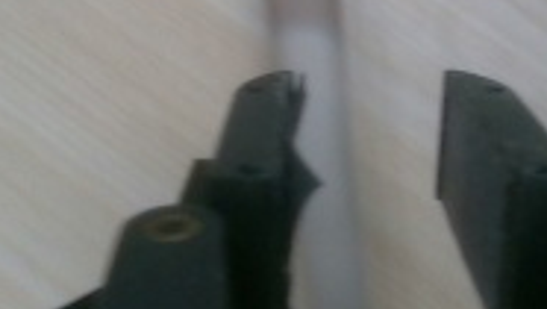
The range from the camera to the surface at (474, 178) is 0.09m.
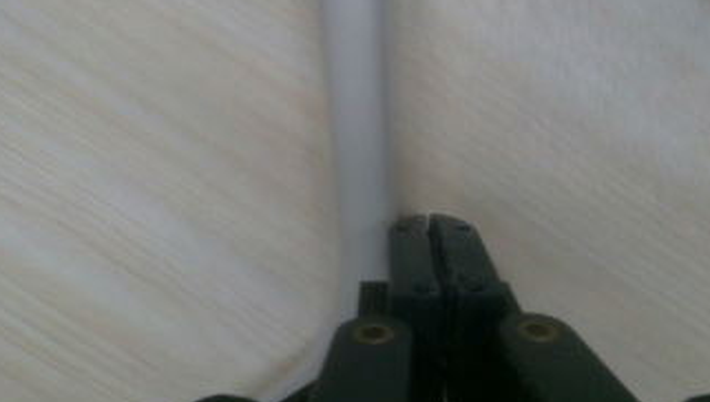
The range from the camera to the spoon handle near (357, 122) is 0.10m.
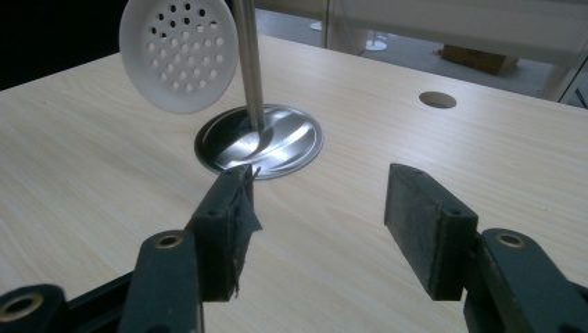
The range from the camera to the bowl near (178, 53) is 0.25m.
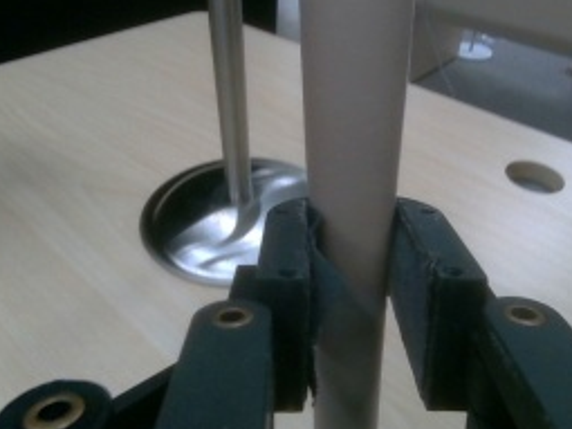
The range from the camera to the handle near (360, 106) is 0.08m.
